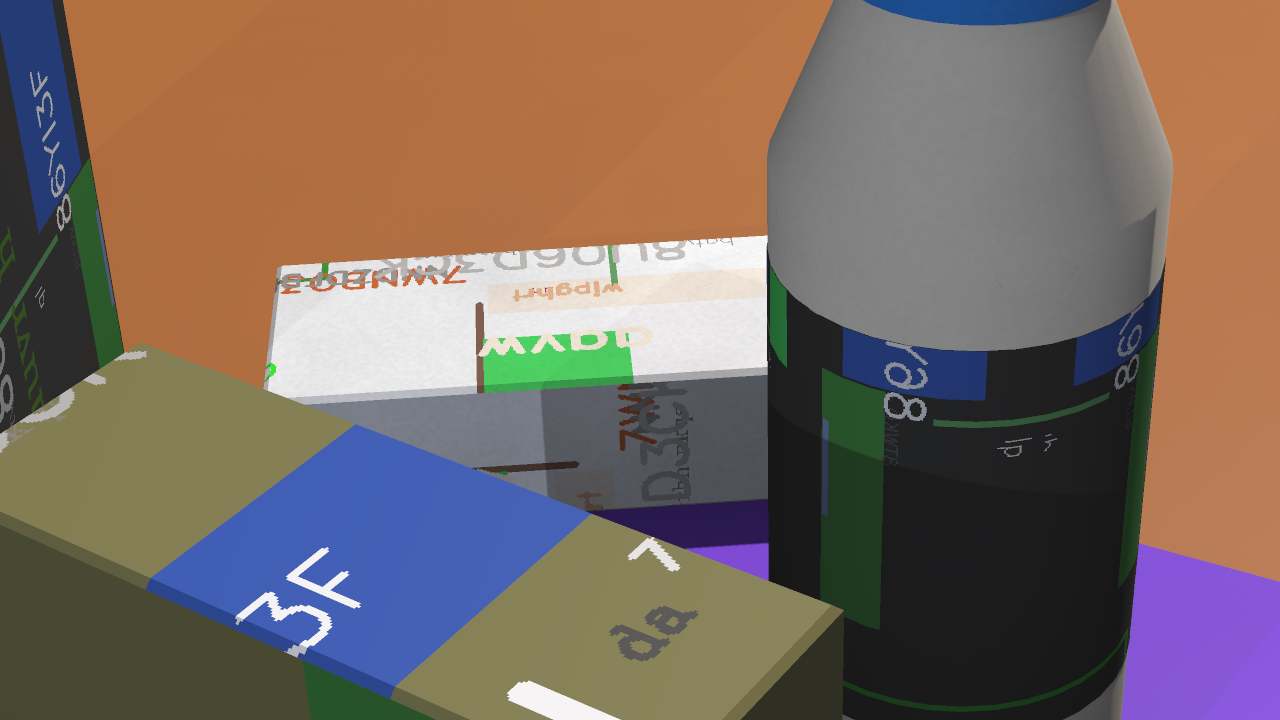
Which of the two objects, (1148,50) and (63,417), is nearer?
(63,417)

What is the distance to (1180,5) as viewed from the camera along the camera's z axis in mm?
493

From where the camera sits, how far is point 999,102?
24.9 cm

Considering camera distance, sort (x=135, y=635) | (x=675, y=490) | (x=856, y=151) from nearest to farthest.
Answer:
1. (x=135, y=635)
2. (x=856, y=151)
3. (x=675, y=490)

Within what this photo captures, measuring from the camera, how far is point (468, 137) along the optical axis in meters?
0.454

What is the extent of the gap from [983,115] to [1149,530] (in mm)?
114

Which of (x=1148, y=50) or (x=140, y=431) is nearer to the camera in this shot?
(x=140, y=431)

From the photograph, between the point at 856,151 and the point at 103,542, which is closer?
the point at 103,542

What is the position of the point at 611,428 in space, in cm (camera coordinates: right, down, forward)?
(-0.4, 1.0, 34.5)

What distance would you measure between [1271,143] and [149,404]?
0.260 m

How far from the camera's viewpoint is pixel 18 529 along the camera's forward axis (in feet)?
0.749

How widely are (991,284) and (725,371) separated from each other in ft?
0.302

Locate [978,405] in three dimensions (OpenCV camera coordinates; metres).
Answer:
(0.036, 0.005, 0.262)

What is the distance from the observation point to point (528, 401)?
34.2 centimetres

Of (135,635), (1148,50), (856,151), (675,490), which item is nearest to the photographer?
(135,635)

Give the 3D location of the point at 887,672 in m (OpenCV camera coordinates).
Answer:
(0.029, 0.036, 0.285)

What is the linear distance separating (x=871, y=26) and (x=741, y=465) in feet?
0.358

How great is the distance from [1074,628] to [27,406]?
0.455ft

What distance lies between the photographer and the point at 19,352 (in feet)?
1.045

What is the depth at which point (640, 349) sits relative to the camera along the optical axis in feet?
1.140

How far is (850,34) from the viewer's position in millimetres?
256

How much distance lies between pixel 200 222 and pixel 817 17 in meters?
0.137

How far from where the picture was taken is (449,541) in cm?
22.4
